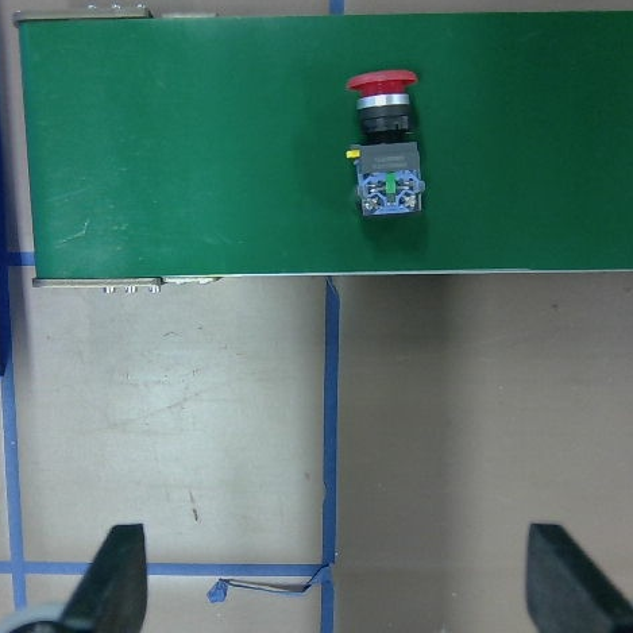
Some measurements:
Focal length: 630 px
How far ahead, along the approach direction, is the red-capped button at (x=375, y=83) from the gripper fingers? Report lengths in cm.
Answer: About 22.3 cm.
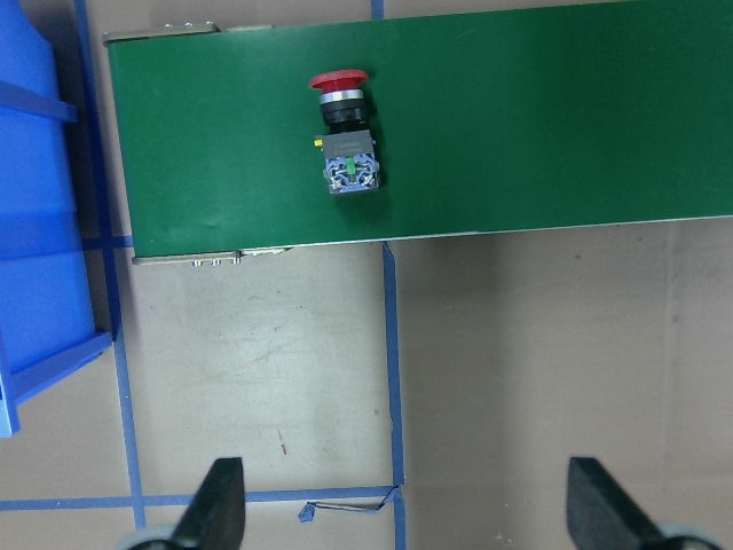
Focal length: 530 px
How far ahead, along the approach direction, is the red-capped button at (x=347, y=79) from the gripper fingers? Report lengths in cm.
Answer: About 22.1 cm.
